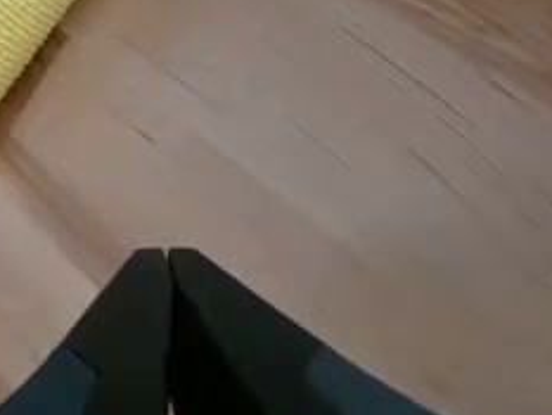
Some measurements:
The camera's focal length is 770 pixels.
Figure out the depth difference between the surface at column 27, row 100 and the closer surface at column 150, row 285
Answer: 9.8 cm.
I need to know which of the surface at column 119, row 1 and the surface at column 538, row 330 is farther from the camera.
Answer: The surface at column 119, row 1.
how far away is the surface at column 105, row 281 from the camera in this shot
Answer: 18.1 cm.
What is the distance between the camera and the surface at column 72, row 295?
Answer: 18.3 cm.
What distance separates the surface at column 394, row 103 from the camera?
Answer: 16.4 cm.
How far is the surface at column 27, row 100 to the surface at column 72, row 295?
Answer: 5.1 cm.
